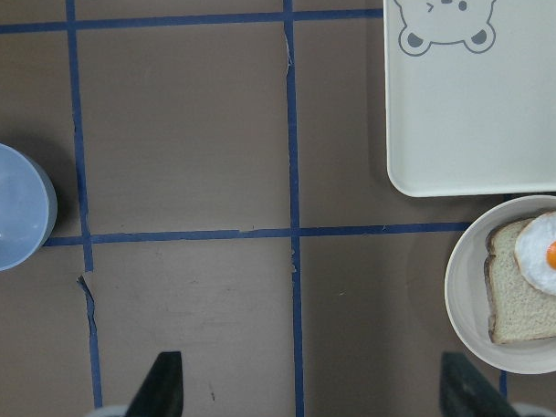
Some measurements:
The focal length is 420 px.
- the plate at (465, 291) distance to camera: 48.2 cm
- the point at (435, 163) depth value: 47.4 cm
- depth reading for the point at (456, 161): 47.4 cm
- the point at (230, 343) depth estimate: 49.7 cm
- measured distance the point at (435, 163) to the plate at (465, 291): 15.0 cm
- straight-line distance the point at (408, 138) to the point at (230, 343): 31.3 cm
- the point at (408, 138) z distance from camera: 47.2 cm
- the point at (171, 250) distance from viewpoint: 48.9 cm
